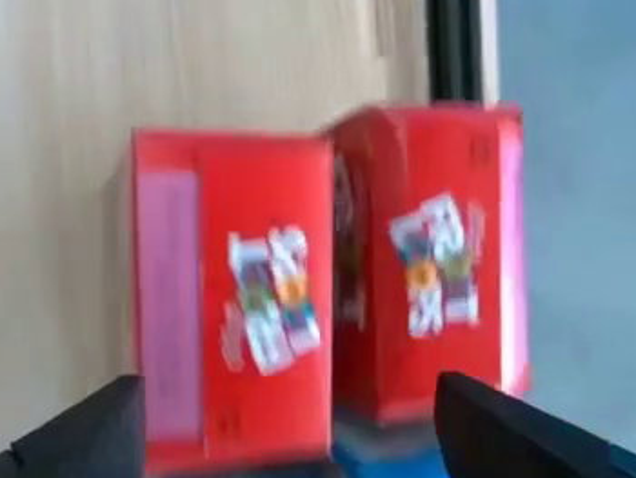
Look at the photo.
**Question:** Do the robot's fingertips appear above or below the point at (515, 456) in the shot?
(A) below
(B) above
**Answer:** B

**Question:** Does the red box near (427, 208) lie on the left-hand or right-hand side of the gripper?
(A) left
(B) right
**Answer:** B

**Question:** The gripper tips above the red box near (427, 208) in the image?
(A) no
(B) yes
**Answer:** A

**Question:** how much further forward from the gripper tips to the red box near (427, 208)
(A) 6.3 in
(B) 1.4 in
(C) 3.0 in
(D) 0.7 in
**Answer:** B

